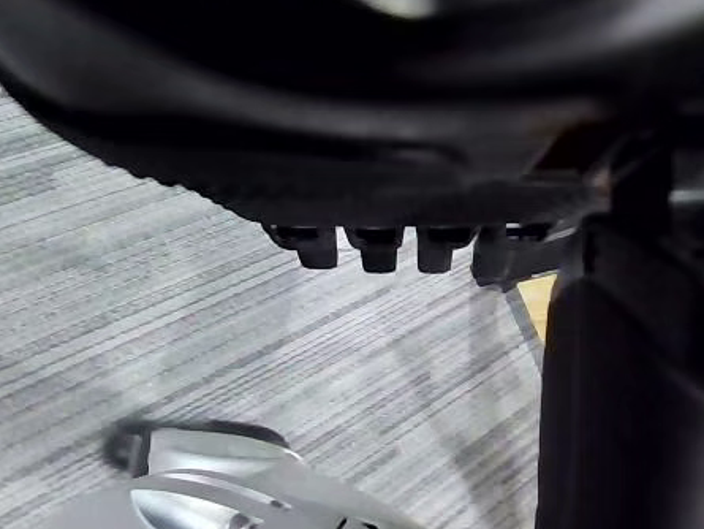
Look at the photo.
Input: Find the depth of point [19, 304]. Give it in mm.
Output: 584 mm.
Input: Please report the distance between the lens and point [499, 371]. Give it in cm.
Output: 74.9 cm.
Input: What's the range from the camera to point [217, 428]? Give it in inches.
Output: 24.4 in.
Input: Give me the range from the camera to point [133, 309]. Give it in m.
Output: 0.612 m.
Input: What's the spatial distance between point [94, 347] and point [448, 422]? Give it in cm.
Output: 49.3 cm.
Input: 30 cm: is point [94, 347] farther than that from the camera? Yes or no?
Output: Yes.
